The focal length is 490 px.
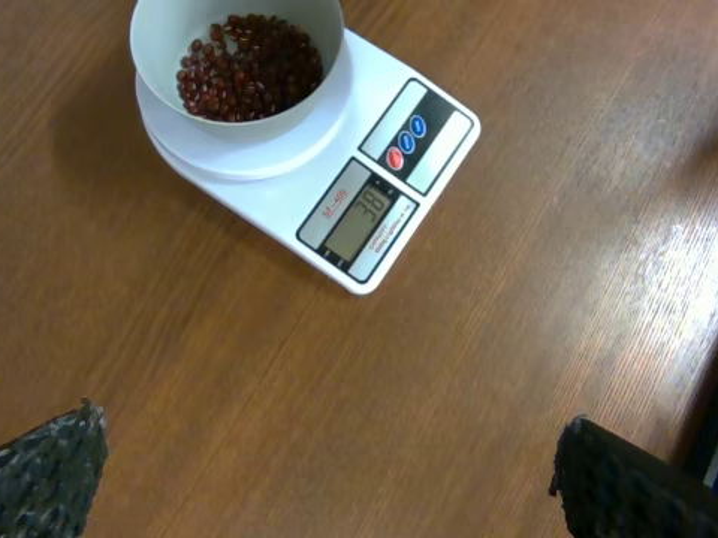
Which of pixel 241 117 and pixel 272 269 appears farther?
pixel 272 269

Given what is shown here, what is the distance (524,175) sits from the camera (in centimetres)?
35.1

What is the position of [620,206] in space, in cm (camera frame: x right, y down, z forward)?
(18.5, -4.4, 35.0)

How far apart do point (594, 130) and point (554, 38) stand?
0.081 metres

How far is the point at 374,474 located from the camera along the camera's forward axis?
302 mm

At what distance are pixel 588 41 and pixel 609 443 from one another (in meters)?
0.383

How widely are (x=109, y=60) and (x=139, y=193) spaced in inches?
4.37

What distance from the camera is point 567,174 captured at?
1.159 ft

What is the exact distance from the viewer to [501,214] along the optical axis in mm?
344

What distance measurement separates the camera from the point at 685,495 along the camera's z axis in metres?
0.068

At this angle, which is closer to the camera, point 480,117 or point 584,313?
point 584,313

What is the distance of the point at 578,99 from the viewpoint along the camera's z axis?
14.46 inches

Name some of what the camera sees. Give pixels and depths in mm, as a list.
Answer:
- scale [376,180]: 324 mm

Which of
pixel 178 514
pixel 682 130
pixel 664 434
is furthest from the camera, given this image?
pixel 682 130

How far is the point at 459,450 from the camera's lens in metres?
0.308

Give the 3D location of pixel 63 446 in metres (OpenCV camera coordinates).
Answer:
(-0.050, 0.030, 0.079)

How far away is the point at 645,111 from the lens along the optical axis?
36.8cm

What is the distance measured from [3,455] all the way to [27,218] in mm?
317
